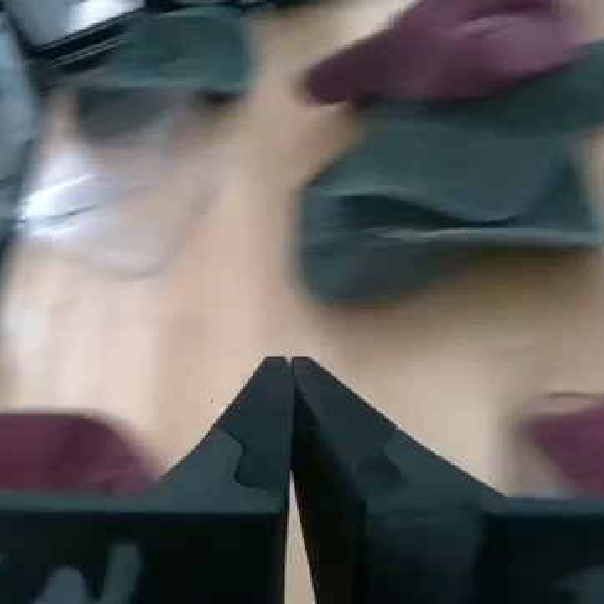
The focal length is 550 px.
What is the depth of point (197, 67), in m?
0.630
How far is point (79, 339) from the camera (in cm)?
49.5
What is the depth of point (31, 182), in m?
0.656
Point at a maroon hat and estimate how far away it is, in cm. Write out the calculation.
Position in the image: (462, 47)
Edges: (338, 53), (578, 45)
Apparent size = sqrt((578 - 338)**2 + (53 - 45)**2) = 240 px
True size ~ 16.0 cm
Depth = focal length * true size / apparent size = 550 * 16.0 / 240 = 36.7 cm
